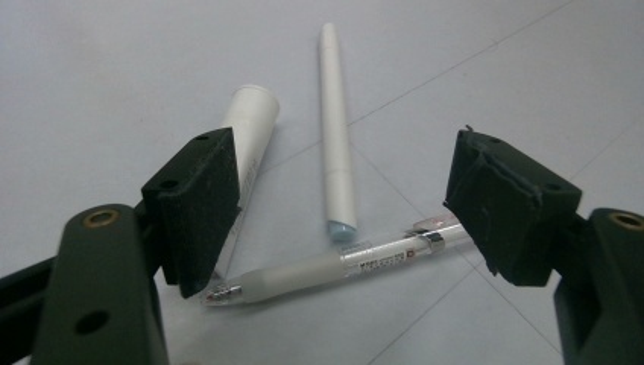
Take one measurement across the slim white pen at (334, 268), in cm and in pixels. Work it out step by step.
True size ~ 1.0 cm
Opposite edges: (330, 252), (338, 279)
Size in pixels = sqrt((338 - 330)**2 + (279 - 252)**2) = 28 px
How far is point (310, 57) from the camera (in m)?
0.211
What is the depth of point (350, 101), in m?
0.190
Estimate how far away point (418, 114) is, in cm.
18.5
